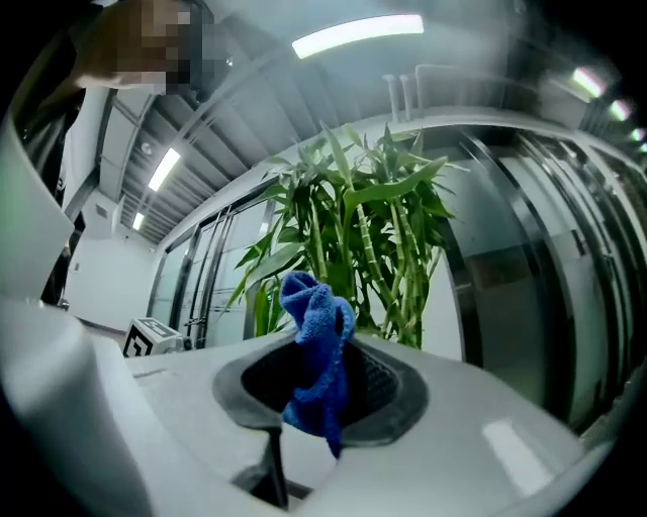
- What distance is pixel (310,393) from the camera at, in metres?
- about 0.073 metres
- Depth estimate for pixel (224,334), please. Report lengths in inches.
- about 41.7 inches
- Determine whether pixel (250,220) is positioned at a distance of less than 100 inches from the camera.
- yes
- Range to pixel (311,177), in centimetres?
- about 32.2 centimetres
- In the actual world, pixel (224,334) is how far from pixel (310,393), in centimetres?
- about 140.5 centimetres
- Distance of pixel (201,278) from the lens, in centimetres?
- about 141.9 centimetres
